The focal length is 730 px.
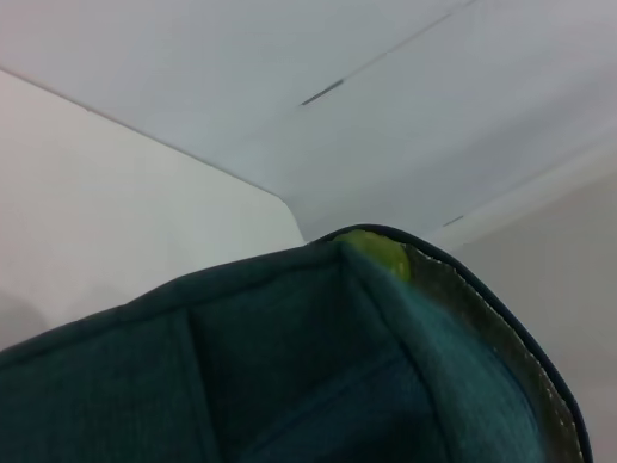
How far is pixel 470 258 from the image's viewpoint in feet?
4.955

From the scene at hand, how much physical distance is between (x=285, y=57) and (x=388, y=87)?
0.148m

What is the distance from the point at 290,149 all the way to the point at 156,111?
19.4 cm

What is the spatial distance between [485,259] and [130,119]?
1089mm

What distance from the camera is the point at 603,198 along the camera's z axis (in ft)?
4.794

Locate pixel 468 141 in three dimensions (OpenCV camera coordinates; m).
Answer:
(0.196, -0.111, 0.896)

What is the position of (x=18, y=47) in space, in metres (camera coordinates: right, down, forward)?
(-0.165, -0.105, 0.415)

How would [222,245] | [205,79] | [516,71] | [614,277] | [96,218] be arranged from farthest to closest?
[614,277] > [516,71] > [222,245] > [205,79] > [96,218]

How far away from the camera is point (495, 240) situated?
59.06 inches

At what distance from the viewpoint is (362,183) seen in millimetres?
893

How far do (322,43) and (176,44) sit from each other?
122mm

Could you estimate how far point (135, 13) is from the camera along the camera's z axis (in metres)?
0.428

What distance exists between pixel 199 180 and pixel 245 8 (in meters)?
0.204

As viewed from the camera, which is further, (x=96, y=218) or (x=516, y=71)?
(x=516, y=71)

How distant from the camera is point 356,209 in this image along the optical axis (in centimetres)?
98.2

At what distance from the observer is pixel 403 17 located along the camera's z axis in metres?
0.556

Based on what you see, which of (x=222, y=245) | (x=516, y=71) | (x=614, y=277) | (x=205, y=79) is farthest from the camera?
(x=614, y=277)

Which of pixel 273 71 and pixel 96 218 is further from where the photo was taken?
pixel 273 71

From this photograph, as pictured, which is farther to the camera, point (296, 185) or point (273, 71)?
point (296, 185)

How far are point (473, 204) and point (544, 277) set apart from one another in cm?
35.5

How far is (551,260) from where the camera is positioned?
1.477 meters

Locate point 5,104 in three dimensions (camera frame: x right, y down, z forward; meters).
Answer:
(-0.173, -0.073, 0.416)

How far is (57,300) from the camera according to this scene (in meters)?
0.374
